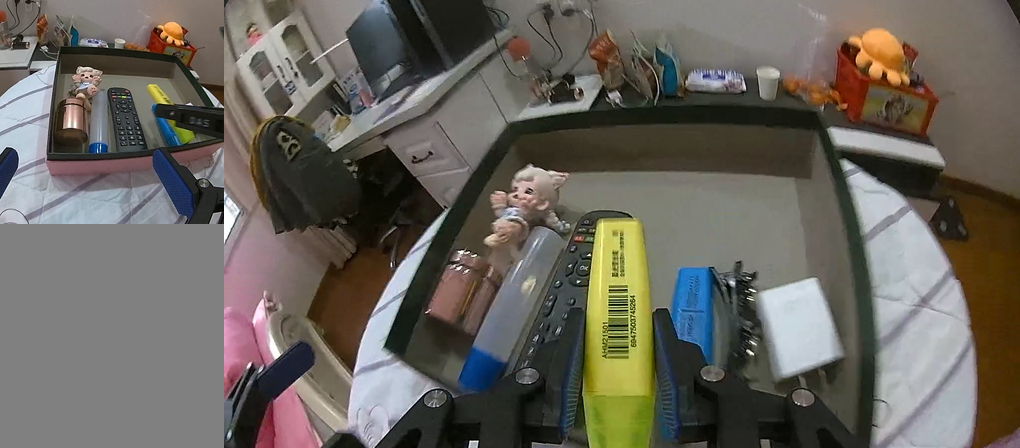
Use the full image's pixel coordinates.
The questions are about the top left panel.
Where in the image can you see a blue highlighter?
(166, 127)

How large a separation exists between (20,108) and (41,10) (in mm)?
965

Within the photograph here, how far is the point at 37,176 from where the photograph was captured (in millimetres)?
183

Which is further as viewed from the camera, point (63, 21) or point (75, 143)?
point (63, 21)

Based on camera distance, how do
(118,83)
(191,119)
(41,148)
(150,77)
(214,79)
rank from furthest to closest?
1. (214,79)
2. (150,77)
3. (118,83)
4. (41,148)
5. (191,119)

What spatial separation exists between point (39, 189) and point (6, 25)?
101.7 cm

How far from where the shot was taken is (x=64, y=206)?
0.167m

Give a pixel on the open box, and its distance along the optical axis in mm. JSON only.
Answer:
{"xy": [101, 163], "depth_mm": 179}

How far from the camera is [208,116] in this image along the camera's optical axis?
0.388 ft

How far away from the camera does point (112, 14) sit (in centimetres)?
98.7

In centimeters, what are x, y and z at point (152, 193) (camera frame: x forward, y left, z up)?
(20.1, -5.9, -11.2)

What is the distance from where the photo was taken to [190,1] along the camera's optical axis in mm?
967

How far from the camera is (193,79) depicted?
0.314 meters

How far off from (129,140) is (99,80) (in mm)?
107

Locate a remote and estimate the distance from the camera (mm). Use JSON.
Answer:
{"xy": [125, 118], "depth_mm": 255}

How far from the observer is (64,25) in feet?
2.887

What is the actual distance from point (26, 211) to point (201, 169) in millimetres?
270

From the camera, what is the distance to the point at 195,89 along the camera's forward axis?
12.21 inches

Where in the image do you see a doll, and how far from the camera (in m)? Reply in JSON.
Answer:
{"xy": [86, 84], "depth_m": 0.258}

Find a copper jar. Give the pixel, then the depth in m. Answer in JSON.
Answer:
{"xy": [71, 121], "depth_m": 0.198}

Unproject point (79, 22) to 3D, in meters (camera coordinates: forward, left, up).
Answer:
(0.991, 0.204, 0.621)

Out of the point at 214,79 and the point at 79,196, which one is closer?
the point at 79,196

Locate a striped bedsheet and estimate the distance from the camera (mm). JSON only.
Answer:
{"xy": [88, 213], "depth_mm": 168}
